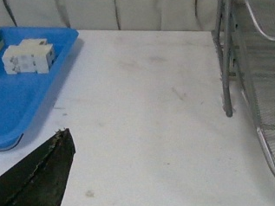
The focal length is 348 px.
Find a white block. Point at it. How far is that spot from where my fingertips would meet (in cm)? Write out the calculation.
Where the fingertips would meet: pixel (207, 135), depth ≈ 10.2 cm
White block: pixel (28, 56), depth ≈ 56.9 cm
Ahead = object depth − fingertip depth = 56.9 − 10.2 = 46.7 cm
Right of the fingertips ≈ -25.4 cm
Down from the fingertips ≈ -3.0 cm
Straight-line distance = √(ahead² + right² + down²) = √(46.7² + (-25.4)² + (-3.0)²) = 53.2 cm
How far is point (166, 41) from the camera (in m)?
0.705
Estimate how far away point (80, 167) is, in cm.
42.2
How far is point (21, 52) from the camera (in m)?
0.572
